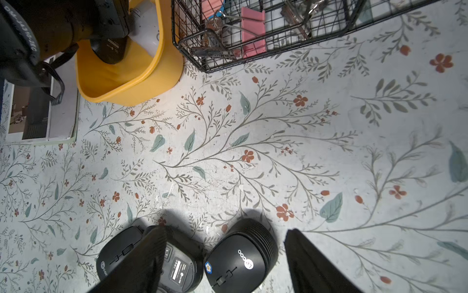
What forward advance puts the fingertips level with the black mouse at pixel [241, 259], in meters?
0.046 meters
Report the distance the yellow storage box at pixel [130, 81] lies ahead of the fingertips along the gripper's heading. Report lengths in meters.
0.160 meters
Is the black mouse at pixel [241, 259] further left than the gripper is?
No
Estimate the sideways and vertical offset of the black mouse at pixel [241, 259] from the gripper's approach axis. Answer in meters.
Right: 0.015 meters and down: 0.100 meters
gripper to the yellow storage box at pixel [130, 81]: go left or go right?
Left
